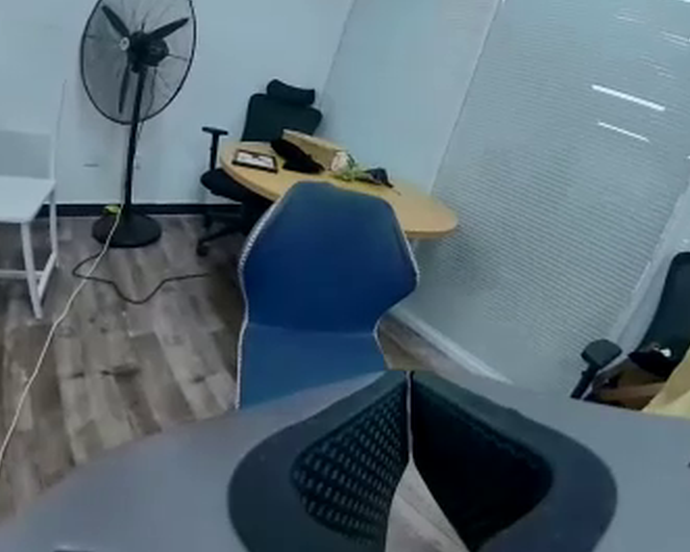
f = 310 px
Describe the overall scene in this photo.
This is an office-like room with a wood-look floor, pale walls and a large panel with horizontal blinds on the right. Several chairs stand around the room, along with a light wooden table holding a few items and a standing fan with a cable running across the floor. Dark gripper jaws and a grey surface fill the foreground.
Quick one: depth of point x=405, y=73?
about 148.4 centimetres
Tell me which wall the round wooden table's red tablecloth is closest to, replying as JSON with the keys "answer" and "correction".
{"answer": null, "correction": "The wooden table has no red tablecloth; its light wood top is bare apart from a few items resting on it."}
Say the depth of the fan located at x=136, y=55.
about 119.0 centimetres
